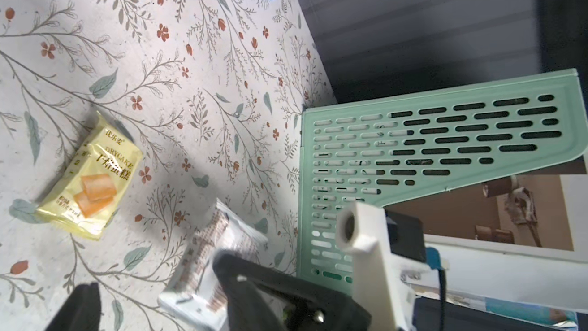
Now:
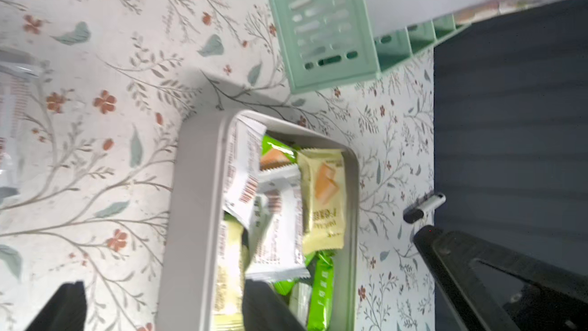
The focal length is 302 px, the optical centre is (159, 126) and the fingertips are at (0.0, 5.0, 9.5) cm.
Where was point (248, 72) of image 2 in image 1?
[275, 255]
